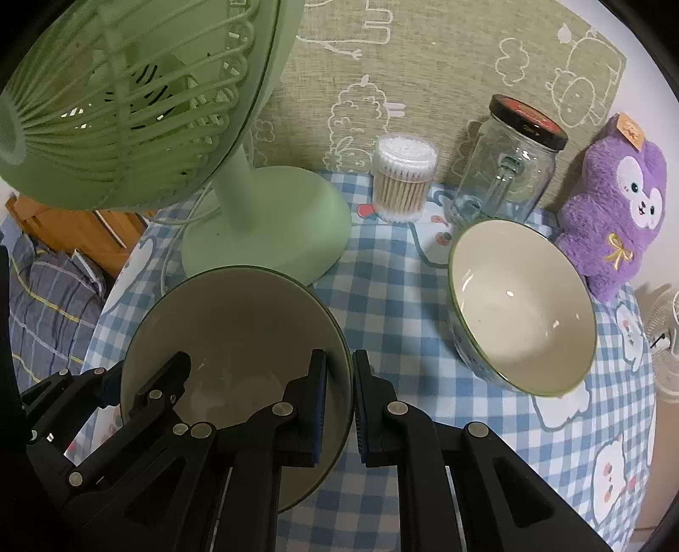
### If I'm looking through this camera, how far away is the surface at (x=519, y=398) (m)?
0.157

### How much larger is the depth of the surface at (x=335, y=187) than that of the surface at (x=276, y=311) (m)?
0.114

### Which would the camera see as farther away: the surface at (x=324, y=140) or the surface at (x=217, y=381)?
surface at (x=324, y=140)

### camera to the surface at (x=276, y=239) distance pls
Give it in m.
0.210

